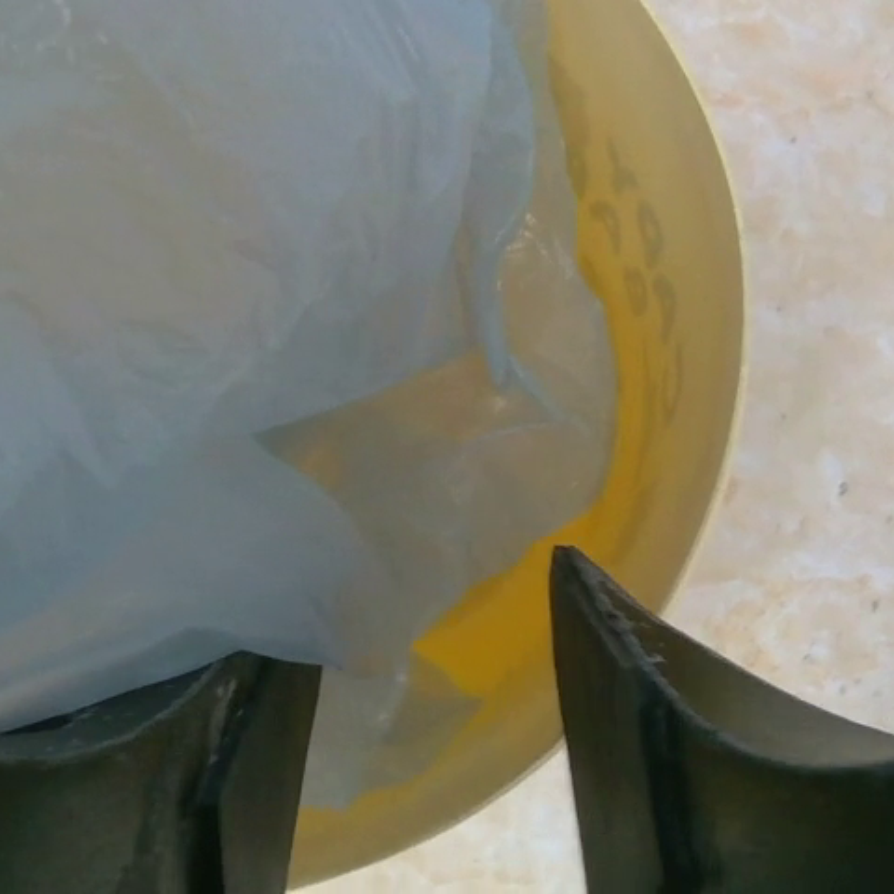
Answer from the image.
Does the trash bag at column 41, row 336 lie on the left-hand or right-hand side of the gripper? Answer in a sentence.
To grasp the trash bag at column 41, row 336, the jaws have to slide left.
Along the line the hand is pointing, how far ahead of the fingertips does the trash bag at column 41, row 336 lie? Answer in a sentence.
Looking down the gripper's axis, the fingertips are behind the trash bag at column 41, row 336 by 1.8 cm.
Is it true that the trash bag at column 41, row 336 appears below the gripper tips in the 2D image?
No.
